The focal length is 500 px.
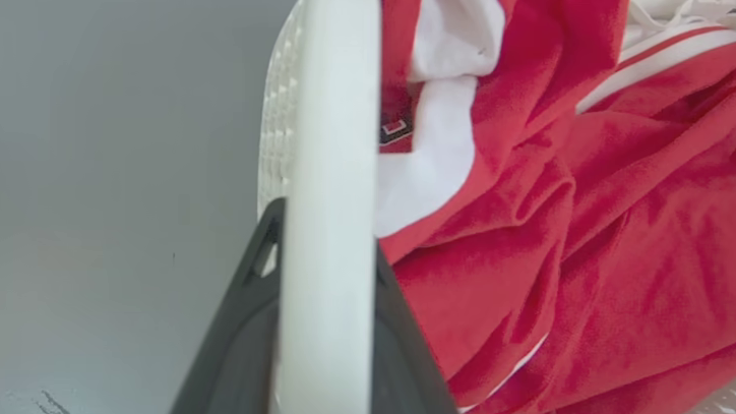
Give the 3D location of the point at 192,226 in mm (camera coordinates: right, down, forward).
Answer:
(-76, 8, 209)

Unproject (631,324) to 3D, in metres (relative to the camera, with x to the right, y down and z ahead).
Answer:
(0.100, 0.045, 0.206)

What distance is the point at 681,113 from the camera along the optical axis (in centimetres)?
22.2

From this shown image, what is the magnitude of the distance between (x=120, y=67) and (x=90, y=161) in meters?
0.040

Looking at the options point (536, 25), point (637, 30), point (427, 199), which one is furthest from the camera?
point (637, 30)

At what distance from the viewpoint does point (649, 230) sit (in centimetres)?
20.9

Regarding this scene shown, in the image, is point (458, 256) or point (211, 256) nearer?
point (458, 256)

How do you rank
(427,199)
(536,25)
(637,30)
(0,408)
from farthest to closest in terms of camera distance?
1. (637,30)
2. (0,408)
3. (536,25)
4. (427,199)

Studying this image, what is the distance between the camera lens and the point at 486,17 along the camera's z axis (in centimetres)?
12.6

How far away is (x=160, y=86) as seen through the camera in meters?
0.195

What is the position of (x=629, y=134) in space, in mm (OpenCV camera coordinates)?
(104, -29, 212)

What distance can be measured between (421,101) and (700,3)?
0.162m

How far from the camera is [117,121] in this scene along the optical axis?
190 millimetres

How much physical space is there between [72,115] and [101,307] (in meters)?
0.081

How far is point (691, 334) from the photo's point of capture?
0.202m

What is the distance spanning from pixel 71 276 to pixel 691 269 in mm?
246

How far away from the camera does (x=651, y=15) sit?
22.1 cm

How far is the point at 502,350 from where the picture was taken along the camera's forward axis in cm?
18.1

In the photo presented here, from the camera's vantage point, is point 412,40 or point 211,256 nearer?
point 412,40

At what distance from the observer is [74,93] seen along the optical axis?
181 mm

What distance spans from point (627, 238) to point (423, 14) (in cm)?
13.3

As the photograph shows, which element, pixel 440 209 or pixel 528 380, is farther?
pixel 528 380

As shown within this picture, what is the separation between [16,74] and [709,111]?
27.7cm
